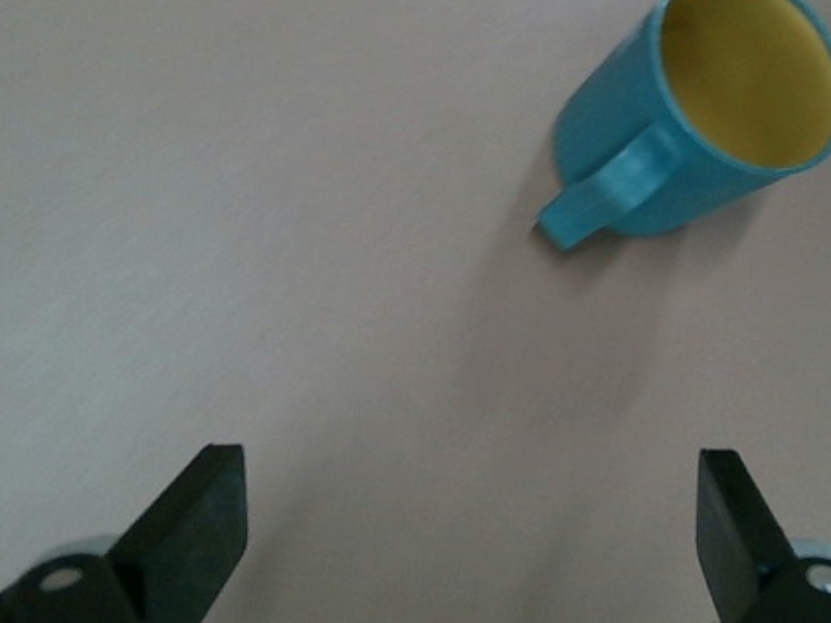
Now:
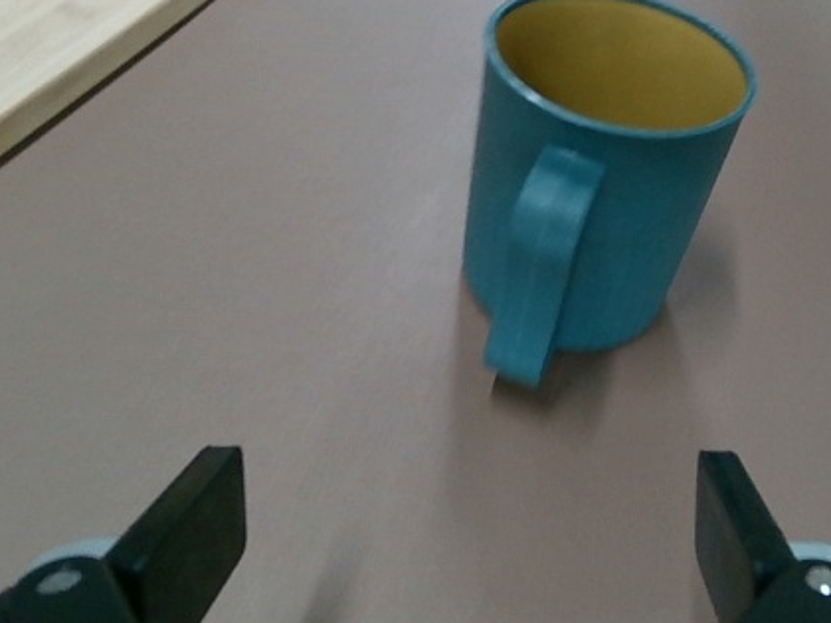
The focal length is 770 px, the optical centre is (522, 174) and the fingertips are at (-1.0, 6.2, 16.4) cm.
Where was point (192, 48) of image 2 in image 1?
out of view
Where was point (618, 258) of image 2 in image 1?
[670, 201]
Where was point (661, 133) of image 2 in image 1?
[738, 163]
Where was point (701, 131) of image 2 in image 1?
[768, 173]
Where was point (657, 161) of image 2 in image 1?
[726, 174]
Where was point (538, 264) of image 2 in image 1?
[606, 198]
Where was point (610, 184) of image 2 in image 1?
[683, 172]
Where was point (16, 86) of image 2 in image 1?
out of view
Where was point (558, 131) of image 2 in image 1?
[667, 120]
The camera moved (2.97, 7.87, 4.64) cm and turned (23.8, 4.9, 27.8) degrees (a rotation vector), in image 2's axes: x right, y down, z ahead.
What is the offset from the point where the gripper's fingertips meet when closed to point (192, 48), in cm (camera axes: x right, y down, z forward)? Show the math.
Same point in image 1: out of view, so can't triangulate
Depth by eye ≈ 35.4 cm
Right of the camera = (x - centre x) × depth / focal length = (192 - 522) × 35.4 / 770 = -15.2 cm
Down from the camera = (y - centre y) × depth / focal length = (48 - 174) × 35.4 / 770 = -5.8 cm
Offset = (right, down, depth) - fingertips = (-15.2, -5.8, 35.4) - (-1.0, 6.2, 16.4) = (-14.2, -12.0, 19.0) cm
Between the fingers? no
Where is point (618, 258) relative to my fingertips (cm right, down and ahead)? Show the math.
Same point in image 1: (670, 201)
Lens distortion: small
With the camera's turn undone = (670, 201) rotated by (-23.8, -4.9, -27.8) degrees = (690, 464)
Disparity in y = 464 - 258 = 206 px
Pixels from centre = 464 - 174 = 290 px
Depth = (focal length × move down - pixels from centre × move ahead) / disparity = (770 × 7.87 - 290 × 4.64) / 206 = (6059.9 - 1345.6) / 206 = 4714.3 / 206 = 22.9 cm
Right of the camera = (x - centre x) × depth / focal length = (618 - 522) × 22.9 / 770 = 2.9 cm
Down from the camera = (y - centre y) × depth / focal length = (258 - 174) × 22.9 / 770 = 2.5 cm
Offset = (right, down, depth) - fingertips = (2.9, 2.5, 22.9) - (-1.0, 6.2, 16.4) = (3.9, -3.7, 6.5) cm
Between the fingers? no
